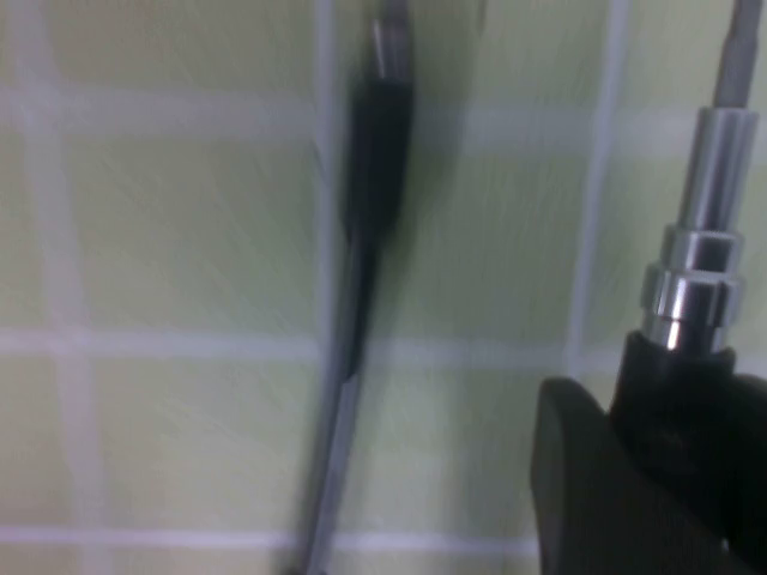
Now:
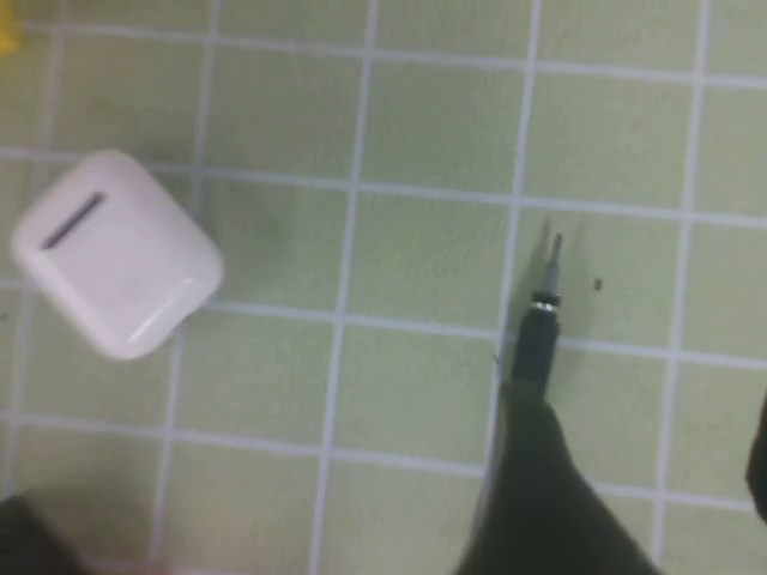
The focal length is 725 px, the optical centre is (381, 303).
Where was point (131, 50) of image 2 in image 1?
out of view
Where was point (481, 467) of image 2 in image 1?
[313, 341]
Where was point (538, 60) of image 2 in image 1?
out of view
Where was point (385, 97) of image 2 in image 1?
out of view
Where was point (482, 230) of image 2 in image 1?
out of view
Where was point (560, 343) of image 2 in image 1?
[418, 129]
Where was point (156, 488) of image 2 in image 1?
out of view
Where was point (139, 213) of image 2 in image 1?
out of view
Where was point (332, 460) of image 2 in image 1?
[78, 351]
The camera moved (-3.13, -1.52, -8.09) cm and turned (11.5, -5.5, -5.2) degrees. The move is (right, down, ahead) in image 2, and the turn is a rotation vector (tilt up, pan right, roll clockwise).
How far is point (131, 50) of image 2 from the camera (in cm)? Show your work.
In image 1: out of view, so can't triangulate
Estimated depth ≈ 23.1 cm
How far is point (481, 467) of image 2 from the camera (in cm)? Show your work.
In image 1: (313, 341)
Lens distortion: small
With the camera's turn undone = (313, 341) rotated by (-11.5, 5.5, 5.2) degrees = (372, 486)
Disparity in x = 372 − 481 = -109 px
Pixels from centre = 372 − 381 = -9 px
Depth = (focal length × move right − pixels from centre × move ahead) / disparity = (725 × (-3.13) − (-9) × (-8.09)) / (-109) = (-2269.25 − 72.81) / (-109) = -2342.06 / (-109) = 21.5 cm
